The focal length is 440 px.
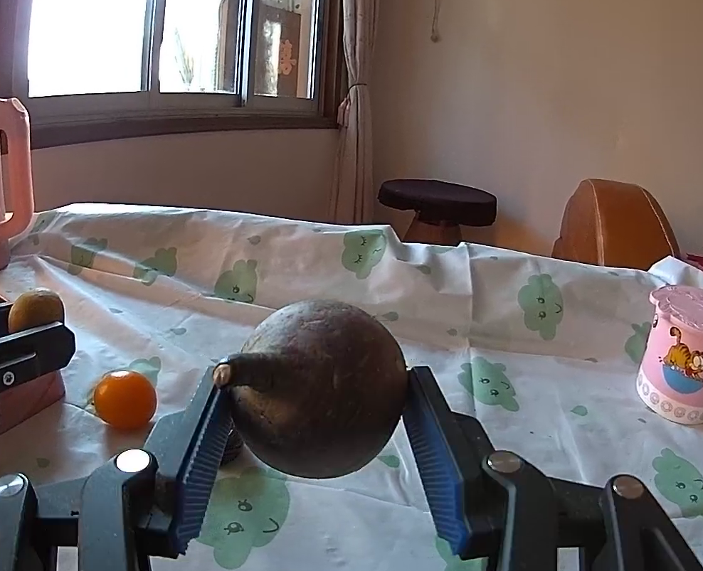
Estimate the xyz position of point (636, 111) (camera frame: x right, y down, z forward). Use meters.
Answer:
(1.516, -0.872, 1.800)

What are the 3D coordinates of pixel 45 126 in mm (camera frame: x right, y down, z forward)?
(-883, -457, 981)

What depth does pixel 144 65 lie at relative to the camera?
1283mm

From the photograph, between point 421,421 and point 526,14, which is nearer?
point 421,421

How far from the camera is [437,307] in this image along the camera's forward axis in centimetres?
37.2

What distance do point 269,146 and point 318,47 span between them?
2.247 ft

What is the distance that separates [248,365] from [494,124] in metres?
2.43

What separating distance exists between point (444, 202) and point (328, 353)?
1.92 metres

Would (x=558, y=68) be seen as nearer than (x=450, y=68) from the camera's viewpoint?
Yes

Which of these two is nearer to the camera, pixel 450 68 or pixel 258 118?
pixel 258 118

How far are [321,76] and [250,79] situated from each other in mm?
538

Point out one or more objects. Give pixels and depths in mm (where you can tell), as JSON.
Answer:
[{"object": "pink lidded cup", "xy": [691, 354]}, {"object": "large dark brown round fruit", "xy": [321, 389], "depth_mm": 96}]

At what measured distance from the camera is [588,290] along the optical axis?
371mm

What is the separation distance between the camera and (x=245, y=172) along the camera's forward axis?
181.3 centimetres

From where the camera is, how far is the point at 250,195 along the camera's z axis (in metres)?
1.87

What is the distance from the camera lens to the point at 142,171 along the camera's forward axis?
1349mm

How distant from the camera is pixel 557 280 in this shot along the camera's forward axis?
14.97 inches

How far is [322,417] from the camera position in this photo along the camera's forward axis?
0.312ft
